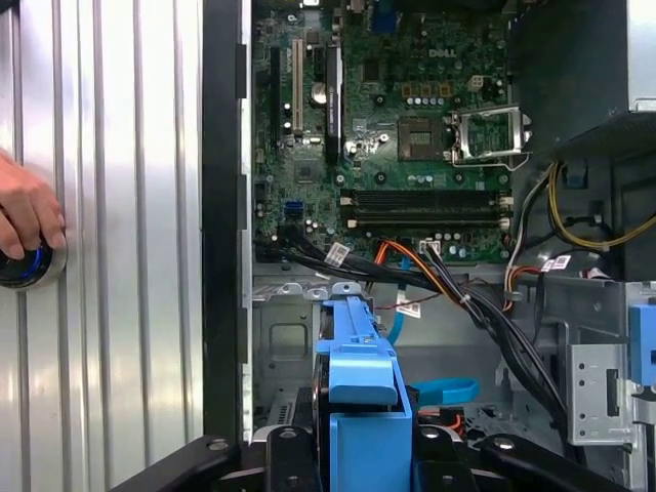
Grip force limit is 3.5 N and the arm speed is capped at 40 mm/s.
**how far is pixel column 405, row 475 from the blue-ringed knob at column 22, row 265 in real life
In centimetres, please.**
39.0 cm

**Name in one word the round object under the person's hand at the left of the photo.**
Knob

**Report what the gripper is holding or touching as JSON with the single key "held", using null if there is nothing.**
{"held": "blue plastic caddy"}

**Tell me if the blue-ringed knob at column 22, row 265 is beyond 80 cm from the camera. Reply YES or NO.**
NO

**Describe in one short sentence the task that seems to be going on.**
A part is being removed from or fitted into an open desktop computer.

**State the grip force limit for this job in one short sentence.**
The grip force limit is 3.5 N.

